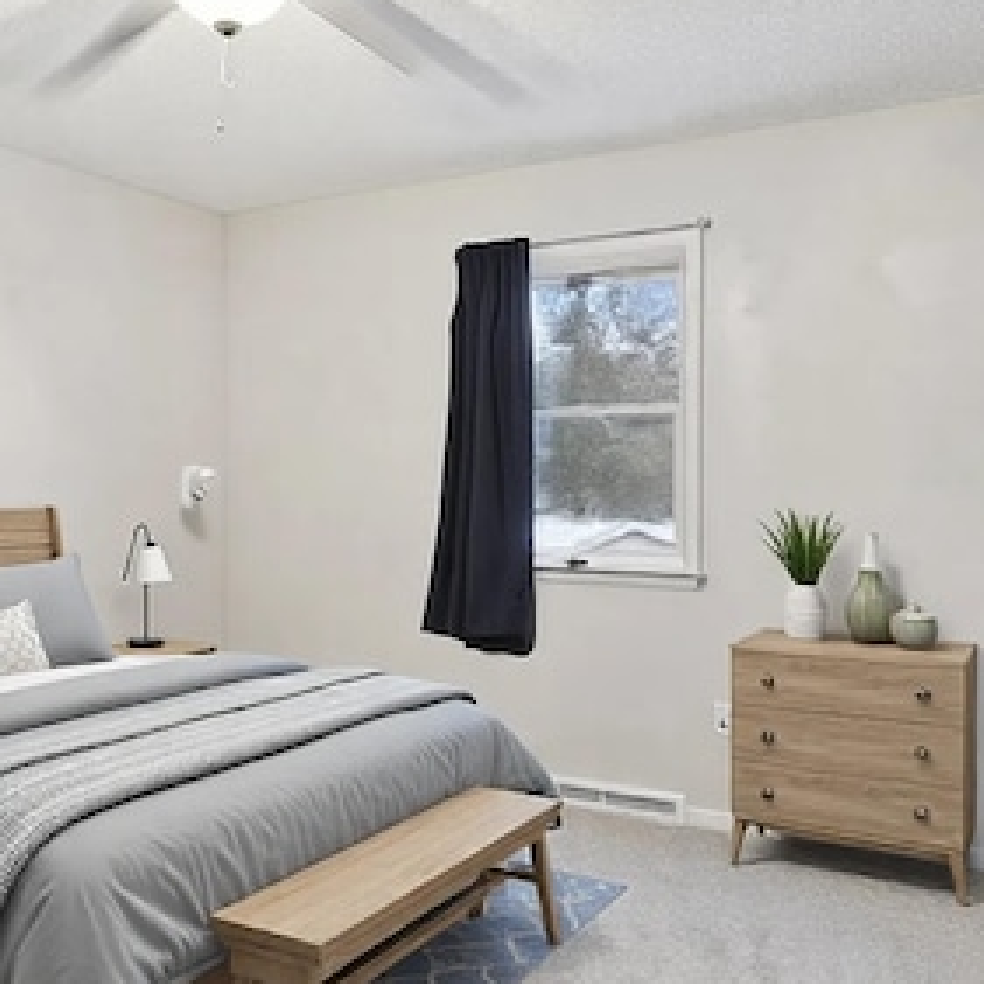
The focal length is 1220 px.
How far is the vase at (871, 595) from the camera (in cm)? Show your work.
Endpoints: (877, 536), (853, 641)
Real size ≈ 35.2 cm
Size in pixels = sqrt((877 - 853)^2 + (641 - 536)^2) = 108 px
Depth = focal length * real size / size in pixels = 1220 * 35.2 / 108 = 397.6 cm
